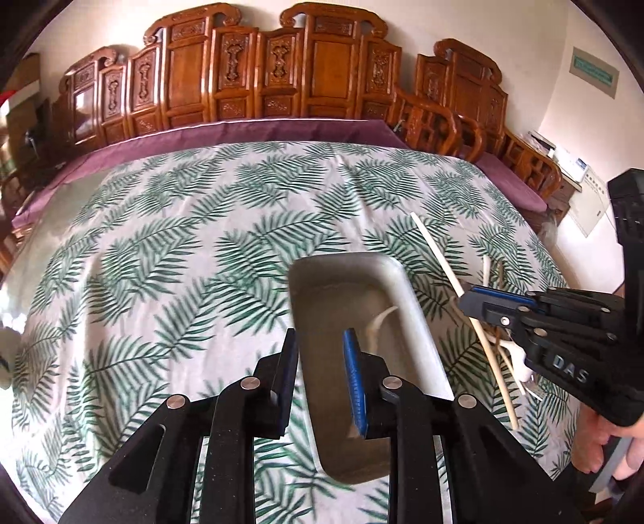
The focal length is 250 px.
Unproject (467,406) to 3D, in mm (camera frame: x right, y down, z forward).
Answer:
(47, 43, 62)

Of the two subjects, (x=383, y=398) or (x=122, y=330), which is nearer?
(x=383, y=398)

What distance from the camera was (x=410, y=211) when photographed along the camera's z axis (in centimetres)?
41.2

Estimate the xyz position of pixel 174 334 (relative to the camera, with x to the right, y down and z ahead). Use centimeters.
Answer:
(-16.2, 6.6, 23.2)

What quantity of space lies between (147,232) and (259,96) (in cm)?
97.1

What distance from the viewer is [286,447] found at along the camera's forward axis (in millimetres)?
181

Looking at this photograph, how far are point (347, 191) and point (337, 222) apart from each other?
3.62 inches

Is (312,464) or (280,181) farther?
(280,181)

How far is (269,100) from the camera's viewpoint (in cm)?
94.3

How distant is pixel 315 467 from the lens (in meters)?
0.169

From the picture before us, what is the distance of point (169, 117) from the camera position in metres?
0.874

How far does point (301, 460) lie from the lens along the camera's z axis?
0.573 ft

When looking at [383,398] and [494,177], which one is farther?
[494,177]

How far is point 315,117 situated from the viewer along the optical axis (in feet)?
3.387

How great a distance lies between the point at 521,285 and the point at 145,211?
2.235ft

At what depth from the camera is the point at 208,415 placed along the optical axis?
6.5 centimetres

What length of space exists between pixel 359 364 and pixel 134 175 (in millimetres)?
621

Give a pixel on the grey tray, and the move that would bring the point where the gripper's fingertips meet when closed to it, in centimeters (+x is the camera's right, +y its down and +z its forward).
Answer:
(407, 298), offset (8.8, -1.0, 11.2)
